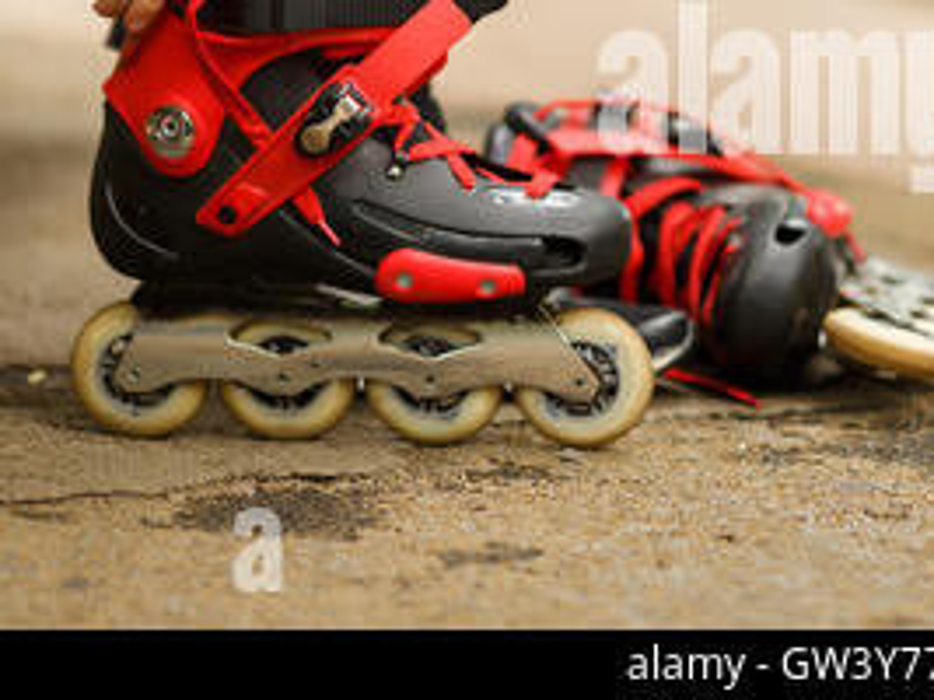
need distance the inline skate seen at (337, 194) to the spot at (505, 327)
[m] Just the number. 0.122
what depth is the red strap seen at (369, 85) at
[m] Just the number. 1.797
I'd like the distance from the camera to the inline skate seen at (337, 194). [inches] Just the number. 71.2
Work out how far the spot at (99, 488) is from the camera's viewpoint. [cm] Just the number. 171.4
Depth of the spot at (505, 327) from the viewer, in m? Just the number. 1.834
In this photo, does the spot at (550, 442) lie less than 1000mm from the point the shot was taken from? Nope.
